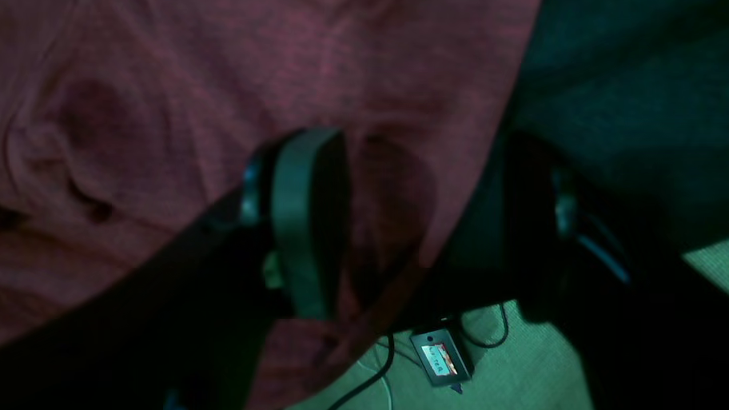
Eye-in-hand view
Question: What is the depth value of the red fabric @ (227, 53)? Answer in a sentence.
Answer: It's 4.9 inches away.

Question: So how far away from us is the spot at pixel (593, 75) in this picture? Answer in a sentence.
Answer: It's 3.8 inches away.

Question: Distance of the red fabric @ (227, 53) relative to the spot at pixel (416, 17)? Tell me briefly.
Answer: Roughly 2.1 inches.

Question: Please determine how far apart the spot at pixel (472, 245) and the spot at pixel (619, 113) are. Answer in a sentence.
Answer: I get 1.9 inches.

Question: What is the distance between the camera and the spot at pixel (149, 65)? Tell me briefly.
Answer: Maybe 5.1 inches.

